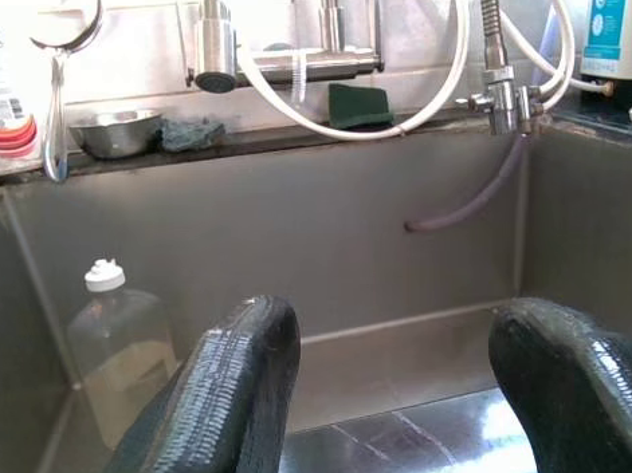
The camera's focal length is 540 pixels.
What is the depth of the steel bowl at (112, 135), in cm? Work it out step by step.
Physical span: about 7.3 cm
Edges: (75, 140), (160, 130)
Span in pixels = sqrt((160 - 75)^2 + (140 - 130)^2) = 86 px
Distance = focal length * physical span / span in pixels = 540 * 7.3 / 86 = 45.8 cm
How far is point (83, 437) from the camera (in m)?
0.483
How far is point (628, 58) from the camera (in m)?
0.503
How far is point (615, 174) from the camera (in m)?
0.454
